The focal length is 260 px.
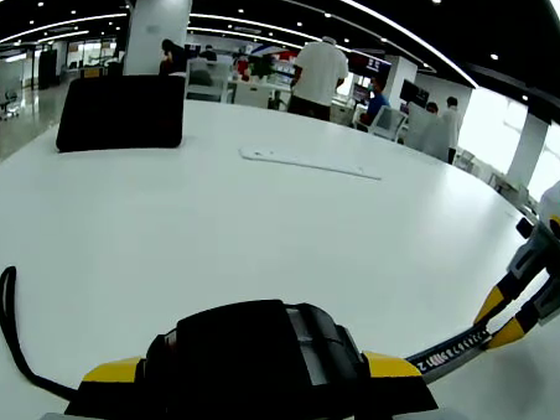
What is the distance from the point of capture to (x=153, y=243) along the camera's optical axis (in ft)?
0.70

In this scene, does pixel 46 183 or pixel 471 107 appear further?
pixel 471 107

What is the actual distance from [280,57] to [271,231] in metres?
6.38

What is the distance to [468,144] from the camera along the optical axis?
4365 mm

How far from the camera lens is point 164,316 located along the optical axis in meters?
0.15

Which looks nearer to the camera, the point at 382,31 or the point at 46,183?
the point at 46,183

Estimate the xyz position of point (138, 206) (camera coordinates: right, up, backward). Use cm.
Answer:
(-15.1, 0.6, -25.3)

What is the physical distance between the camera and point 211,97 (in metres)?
2.67

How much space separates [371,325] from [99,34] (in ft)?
21.81

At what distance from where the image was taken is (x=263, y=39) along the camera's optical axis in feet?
17.85

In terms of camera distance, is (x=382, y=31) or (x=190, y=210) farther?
(x=382, y=31)

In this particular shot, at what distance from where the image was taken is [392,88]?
5.20 m

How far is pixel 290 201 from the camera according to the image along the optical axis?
1.123 feet

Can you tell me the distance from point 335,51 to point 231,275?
2810 mm

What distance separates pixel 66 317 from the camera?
0.407 ft

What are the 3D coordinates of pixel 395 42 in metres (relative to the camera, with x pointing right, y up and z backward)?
(2.593, 3.705, -4.533)

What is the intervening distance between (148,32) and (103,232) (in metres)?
5.26

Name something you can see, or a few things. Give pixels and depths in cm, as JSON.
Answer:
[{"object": "black tape measure case", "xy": [253, 382], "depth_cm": 5.8}]
